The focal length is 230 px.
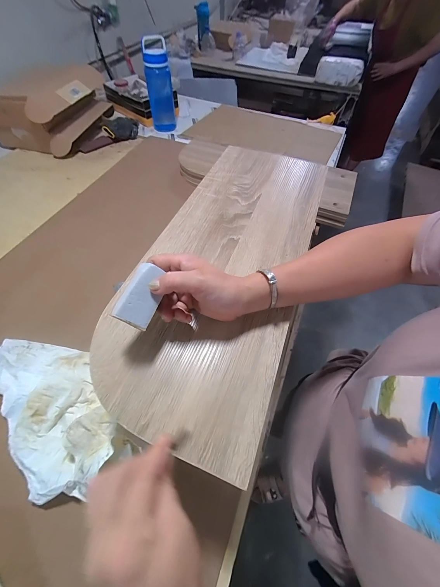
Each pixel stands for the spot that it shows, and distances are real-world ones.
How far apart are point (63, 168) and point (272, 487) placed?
5.094ft

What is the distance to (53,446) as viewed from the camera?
371mm

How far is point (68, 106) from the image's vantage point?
0.84 meters

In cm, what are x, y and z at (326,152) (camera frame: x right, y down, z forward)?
(51.9, -68.8, 114.9)

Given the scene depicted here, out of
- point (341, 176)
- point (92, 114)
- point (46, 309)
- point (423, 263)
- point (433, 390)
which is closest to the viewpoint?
point (433, 390)

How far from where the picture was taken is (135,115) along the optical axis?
1.13m

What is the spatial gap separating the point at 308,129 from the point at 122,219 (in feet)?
3.41

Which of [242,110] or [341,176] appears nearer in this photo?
[341,176]

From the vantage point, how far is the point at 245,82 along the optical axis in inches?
69.01

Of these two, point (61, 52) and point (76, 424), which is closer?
point (76, 424)

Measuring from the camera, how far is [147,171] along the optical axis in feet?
2.79

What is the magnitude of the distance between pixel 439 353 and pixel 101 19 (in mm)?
1940

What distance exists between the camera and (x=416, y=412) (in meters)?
0.19

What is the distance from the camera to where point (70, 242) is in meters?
0.70

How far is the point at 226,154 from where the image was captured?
1.752 feet

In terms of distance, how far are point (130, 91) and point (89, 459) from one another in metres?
1.50

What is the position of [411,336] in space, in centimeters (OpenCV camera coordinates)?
(19.0, 4.3, 23.3)

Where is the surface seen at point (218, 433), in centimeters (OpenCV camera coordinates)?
(-0.1, 14.2, 23.8)

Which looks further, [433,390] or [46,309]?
[46,309]

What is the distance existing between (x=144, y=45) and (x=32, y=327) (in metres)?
1.08

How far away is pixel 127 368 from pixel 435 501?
0.28 m

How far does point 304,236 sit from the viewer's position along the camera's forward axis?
1.324 ft

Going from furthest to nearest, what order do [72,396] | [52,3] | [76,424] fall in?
[52,3] → [72,396] → [76,424]
